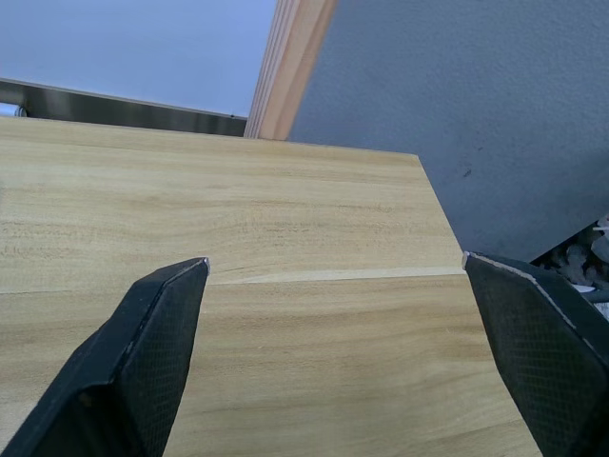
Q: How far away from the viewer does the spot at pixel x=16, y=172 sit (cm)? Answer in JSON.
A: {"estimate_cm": 16.5}
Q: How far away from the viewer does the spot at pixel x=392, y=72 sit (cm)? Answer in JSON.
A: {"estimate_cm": 53.8}
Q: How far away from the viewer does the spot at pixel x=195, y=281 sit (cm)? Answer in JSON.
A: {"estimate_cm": 9.4}
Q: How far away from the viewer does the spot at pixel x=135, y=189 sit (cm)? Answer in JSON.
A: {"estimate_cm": 17.5}
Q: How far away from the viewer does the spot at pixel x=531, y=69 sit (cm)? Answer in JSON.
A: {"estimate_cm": 53.7}
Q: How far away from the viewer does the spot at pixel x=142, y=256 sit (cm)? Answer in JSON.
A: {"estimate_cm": 15.6}
